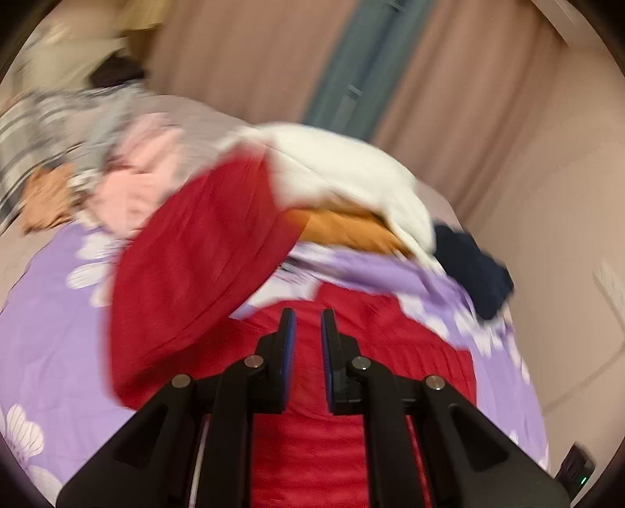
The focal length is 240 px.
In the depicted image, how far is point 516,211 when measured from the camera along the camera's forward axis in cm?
101.4

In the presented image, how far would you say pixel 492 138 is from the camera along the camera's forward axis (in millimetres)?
982

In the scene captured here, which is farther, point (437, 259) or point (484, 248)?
point (484, 248)

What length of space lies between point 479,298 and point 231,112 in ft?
4.318

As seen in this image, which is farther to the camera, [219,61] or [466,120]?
[466,120]

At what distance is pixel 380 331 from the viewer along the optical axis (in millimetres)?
421

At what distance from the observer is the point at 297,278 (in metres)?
0.484

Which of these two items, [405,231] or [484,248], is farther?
[484,248]

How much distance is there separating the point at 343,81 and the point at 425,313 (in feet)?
3.454

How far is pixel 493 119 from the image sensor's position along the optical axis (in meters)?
0.912

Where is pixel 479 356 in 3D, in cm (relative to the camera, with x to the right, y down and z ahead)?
(42.6, 25.8, 46.5)

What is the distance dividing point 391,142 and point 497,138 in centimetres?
70.4

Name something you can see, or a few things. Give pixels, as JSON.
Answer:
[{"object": "sleeve", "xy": [195, 274]}]

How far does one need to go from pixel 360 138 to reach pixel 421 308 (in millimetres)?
909

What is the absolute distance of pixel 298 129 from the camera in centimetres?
49.0

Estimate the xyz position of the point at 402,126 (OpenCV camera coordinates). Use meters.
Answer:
(0.452, -0.656, 1.031)

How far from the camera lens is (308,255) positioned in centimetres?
49.2

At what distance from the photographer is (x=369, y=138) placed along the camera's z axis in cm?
108.8
